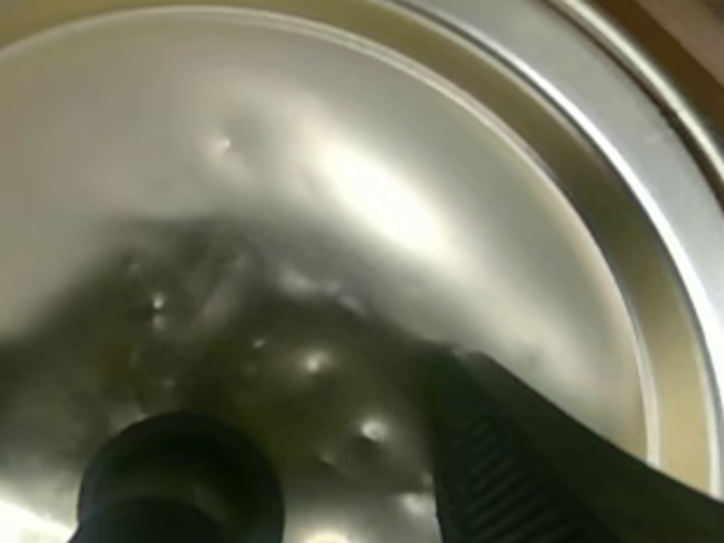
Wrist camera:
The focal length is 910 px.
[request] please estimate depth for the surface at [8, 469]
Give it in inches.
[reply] Approximately 5.1 in.
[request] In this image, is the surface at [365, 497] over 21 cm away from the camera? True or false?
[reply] False.
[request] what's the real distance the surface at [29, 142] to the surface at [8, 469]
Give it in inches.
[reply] Approximately 1.9 in.
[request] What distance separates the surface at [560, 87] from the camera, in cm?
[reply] Approximately 11.9 cm.
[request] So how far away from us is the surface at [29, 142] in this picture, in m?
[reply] Approximately 0.121 m.
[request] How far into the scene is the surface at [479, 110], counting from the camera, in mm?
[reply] Approximately 123 mm.
